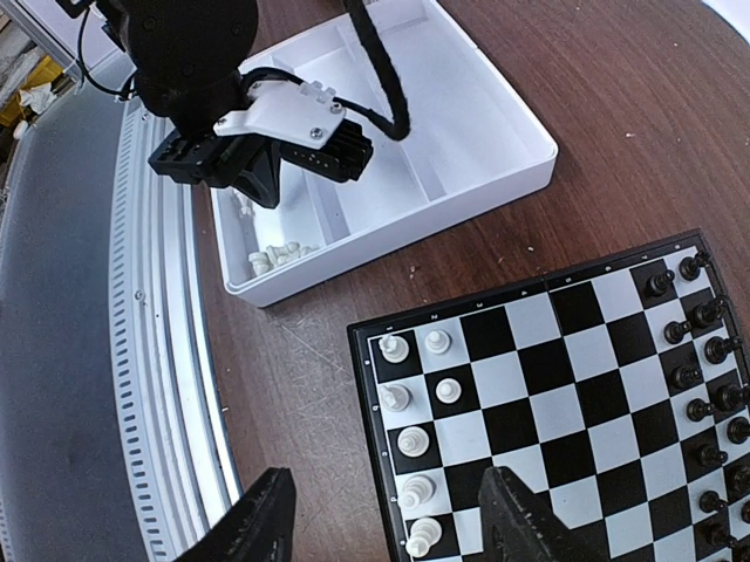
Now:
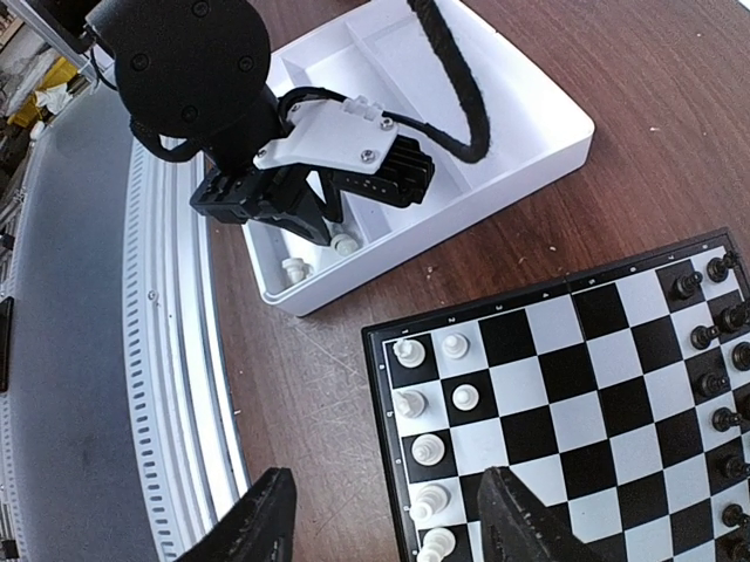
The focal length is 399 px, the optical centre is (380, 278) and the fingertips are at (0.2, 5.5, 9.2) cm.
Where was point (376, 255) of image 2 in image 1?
[349, 251]
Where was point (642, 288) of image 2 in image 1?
[617, 286]
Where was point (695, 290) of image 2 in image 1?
[668, 288]
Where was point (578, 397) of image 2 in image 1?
[556, 390]
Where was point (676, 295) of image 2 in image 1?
[650, 293]
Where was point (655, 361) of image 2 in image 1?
[630, 355]
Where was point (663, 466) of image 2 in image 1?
[640, 455]
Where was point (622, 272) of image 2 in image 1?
[598, 271]
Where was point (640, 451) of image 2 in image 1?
[618, 440]
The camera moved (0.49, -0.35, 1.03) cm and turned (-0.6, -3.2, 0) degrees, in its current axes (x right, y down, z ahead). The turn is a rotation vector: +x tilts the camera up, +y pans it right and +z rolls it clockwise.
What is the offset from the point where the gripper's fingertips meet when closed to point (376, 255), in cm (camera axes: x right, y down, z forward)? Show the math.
In image 1: (349, 251)
Lens distortion: small
Corrected for the turn = (349, 251) rotated by (0.6, 3.2, 0) degrees = (371, 247)
Parallax in y = 247 - 255 = -8 px, too small to triangulate
Estimated depth ≈ 26.6 cm
Right of the camera = (x - centre x) * depth / focal length = (376 - 380) * 26.6 / 399 = -0.3 cm
Down from the camera = (y - centre y) * depth / focal length = (255 - 278) * 26.6 / 399 = -1.5 cm
Offset = (right, down, depth) - fingertips = (-0.3, -1.5, 26.6) - (0.2, 5.5, 9.2) = (-0.5, -7.0, 17.4) cm
Would closing now pinch that exact spot? no
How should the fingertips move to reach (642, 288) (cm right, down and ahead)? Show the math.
In image 1: (617, 286)
Lens distortion: too large to triangulate
Estimated depth ≈ 22.2 cm
Right of the camera ≈ 17.1 cm
Down from the camera ≈ 0.7 cm
Offset = (right, down, depth) - fingertips = (17.1, 0.7, 22.2) - (0.2, 5.5, 9.2) = (16.9, -4.8, 13.0) cm
Would closing now pinch that exact spot? no
